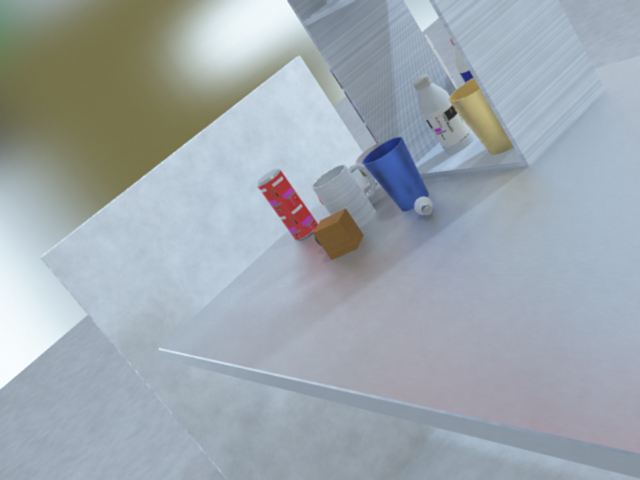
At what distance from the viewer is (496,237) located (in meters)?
1.005

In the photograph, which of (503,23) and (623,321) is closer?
(623,321)

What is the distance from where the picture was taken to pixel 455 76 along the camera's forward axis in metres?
5.112

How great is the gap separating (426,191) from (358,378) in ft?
1.488

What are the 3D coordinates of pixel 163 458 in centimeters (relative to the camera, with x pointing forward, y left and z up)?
(288.4, 57.2, -79.8)

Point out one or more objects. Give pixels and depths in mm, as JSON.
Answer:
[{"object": "cup", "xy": [396, 173], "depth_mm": 1239}, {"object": "bottle", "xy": [442, 116], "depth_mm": 1319}]

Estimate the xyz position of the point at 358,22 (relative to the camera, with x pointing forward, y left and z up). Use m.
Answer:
(1.366, -0.067, 0.376)

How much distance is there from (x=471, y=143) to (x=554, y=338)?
2.107ft

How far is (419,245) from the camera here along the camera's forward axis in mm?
1128

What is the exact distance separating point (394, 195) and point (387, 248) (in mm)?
113

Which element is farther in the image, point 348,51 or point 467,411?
point 348,51

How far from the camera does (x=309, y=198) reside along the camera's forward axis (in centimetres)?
189.5

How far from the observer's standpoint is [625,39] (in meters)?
3.774

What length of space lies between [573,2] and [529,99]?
4.208 meters

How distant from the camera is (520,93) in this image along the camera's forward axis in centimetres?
112.6

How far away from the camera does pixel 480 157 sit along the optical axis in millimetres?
1257

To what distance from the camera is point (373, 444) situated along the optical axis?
1.963 metres
